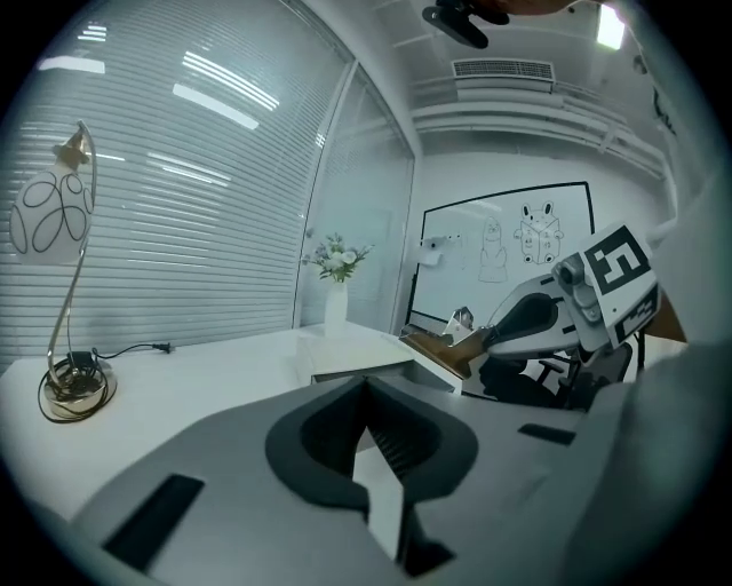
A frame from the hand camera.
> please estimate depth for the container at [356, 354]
Estimated at 0.361m.
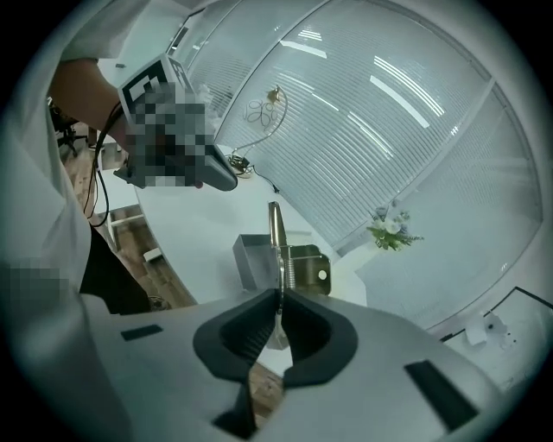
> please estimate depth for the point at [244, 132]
Estimated at 0.713m.
